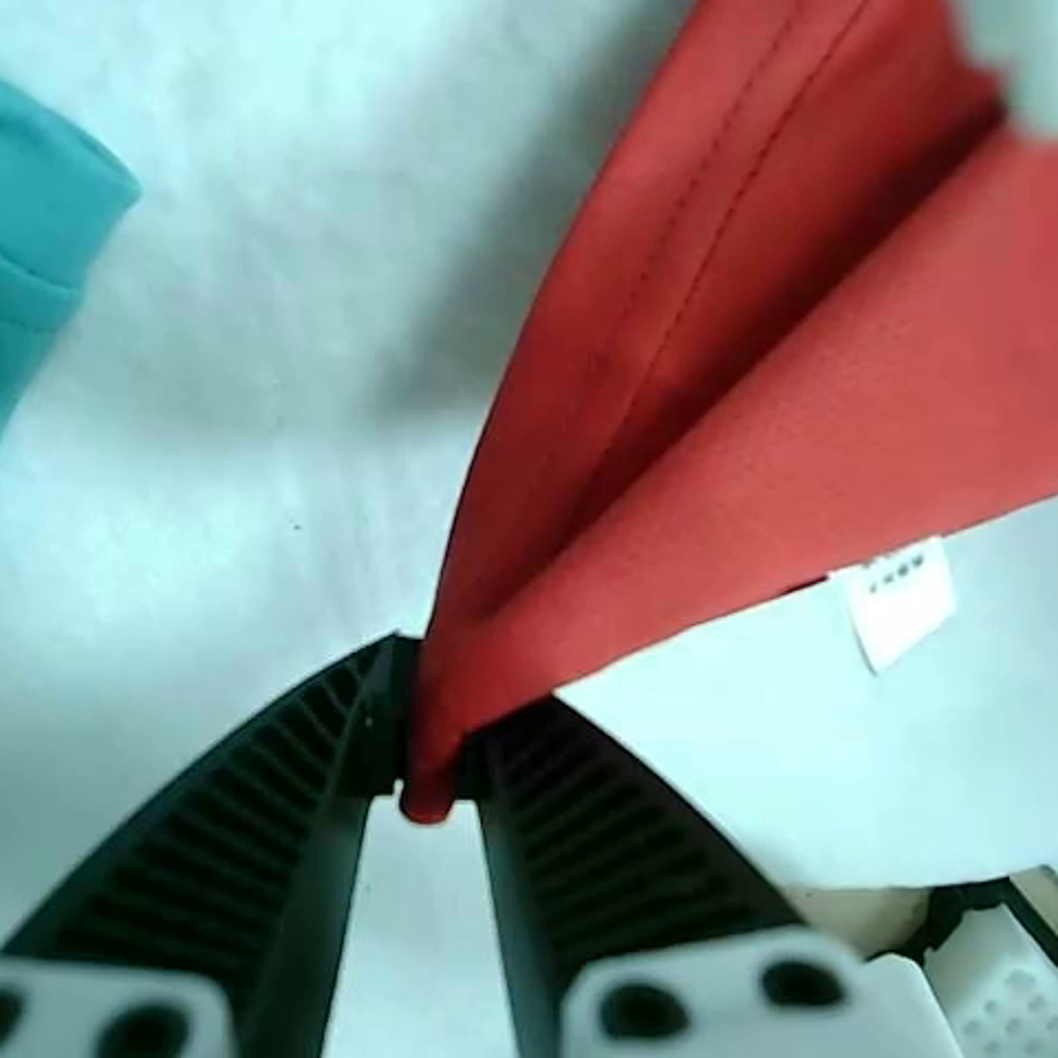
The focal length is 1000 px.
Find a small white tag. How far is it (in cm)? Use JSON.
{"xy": [893, 602], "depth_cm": 18.7}
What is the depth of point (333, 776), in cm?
10.4
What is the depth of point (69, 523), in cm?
16.8
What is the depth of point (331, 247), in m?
0.149
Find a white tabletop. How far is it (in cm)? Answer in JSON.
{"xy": [285, 395], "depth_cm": 16.0}
